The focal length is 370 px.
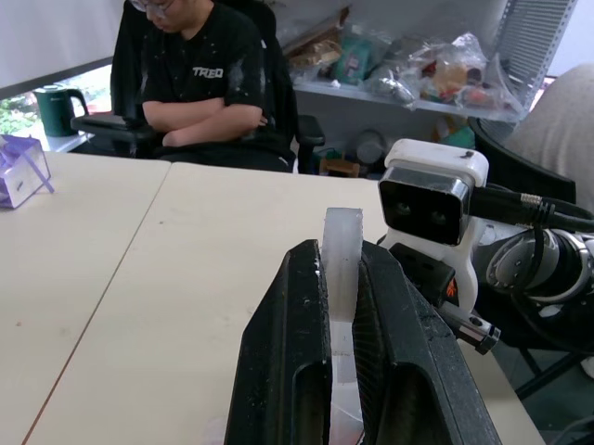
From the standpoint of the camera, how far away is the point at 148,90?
3.429ft

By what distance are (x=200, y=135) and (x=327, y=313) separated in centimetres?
99.1

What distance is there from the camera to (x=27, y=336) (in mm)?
296

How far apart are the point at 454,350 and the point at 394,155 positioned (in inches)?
5.08

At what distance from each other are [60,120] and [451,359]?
4.765ft

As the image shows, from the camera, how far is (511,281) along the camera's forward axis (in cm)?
27.3

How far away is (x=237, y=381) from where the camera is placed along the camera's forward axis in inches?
2.39

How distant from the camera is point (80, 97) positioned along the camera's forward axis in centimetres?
128.1

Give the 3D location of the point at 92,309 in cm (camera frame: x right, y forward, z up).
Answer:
(-18.5, 32.9, -7.7)

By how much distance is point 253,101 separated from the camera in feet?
3.228

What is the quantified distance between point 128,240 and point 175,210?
0.265ft

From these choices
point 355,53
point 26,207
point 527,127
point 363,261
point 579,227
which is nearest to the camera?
point 363,261

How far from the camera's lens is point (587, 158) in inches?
29.30

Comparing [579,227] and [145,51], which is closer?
[579,227]

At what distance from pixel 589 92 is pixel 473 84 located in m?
0.653

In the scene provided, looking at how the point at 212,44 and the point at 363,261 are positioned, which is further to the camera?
the point at 212,44

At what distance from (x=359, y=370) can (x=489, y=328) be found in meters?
0.136

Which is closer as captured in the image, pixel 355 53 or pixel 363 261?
pixel 363 261

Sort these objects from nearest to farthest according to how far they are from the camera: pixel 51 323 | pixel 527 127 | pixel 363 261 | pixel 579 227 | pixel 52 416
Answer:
pixel 363 261
pixel 579 227
pixel 52 416
pixel 51 323
pixel 527 127

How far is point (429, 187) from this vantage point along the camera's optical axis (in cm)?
16.4

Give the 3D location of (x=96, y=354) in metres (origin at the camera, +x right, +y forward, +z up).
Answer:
(-0.161, 0.291, -0.104)

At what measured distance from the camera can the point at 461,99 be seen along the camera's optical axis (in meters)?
1.415

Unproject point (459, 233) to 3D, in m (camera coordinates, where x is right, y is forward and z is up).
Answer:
(0.077, 0.173, -0.004)
